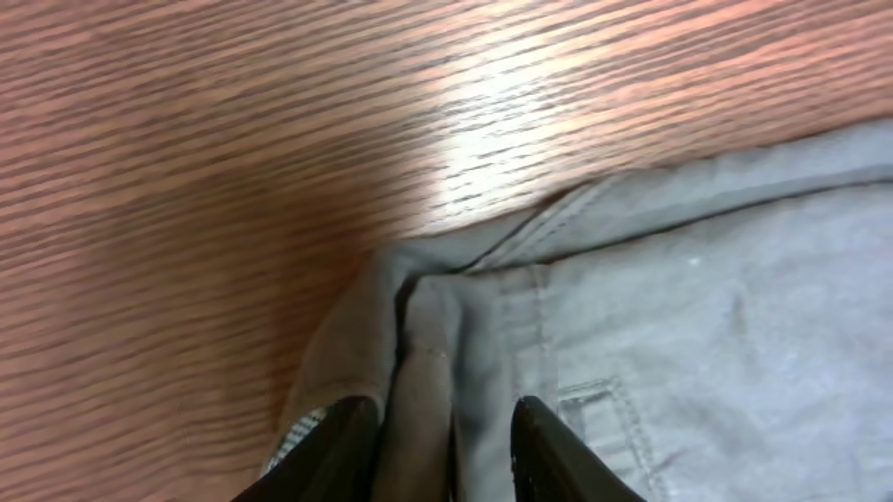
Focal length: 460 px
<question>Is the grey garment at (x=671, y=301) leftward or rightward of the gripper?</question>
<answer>I'm going with right.</answer>
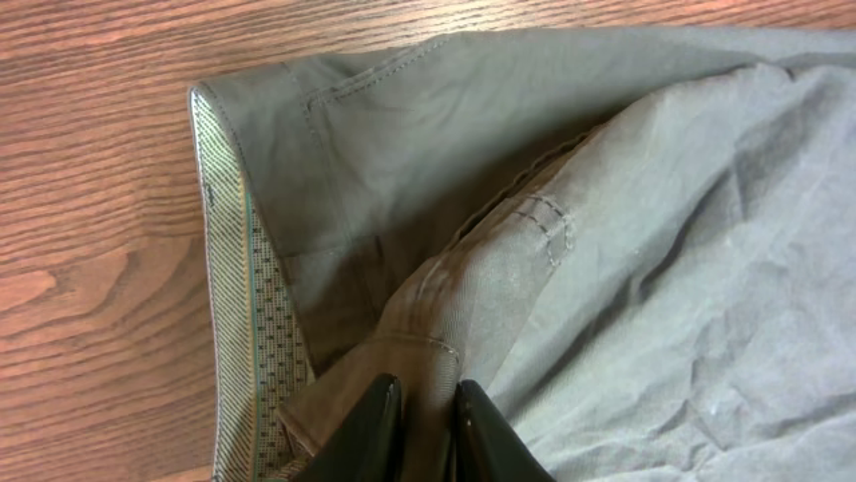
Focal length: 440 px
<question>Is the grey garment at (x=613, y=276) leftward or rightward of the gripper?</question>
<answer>I'm going with right.</answer>
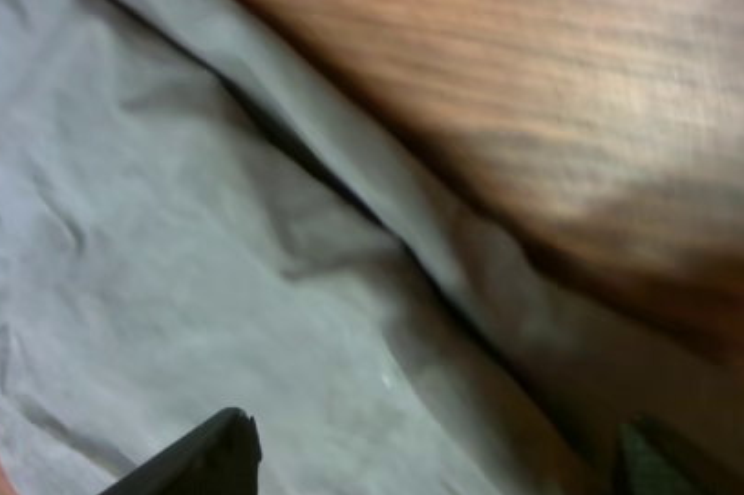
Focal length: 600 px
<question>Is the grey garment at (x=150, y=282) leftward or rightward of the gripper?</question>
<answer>I'm going with left.</answer>
